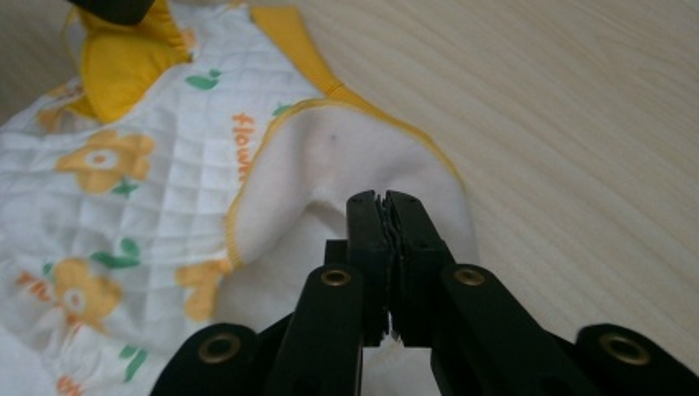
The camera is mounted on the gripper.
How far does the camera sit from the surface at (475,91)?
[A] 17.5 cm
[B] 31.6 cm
A
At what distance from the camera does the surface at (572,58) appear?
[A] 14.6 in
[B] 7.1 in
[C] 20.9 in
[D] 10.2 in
B
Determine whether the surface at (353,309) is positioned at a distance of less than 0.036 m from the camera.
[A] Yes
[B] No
B
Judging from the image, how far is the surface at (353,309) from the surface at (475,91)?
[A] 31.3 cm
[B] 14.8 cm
B
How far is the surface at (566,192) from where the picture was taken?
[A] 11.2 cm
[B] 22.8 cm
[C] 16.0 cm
C
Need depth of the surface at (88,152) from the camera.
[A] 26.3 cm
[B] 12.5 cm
B
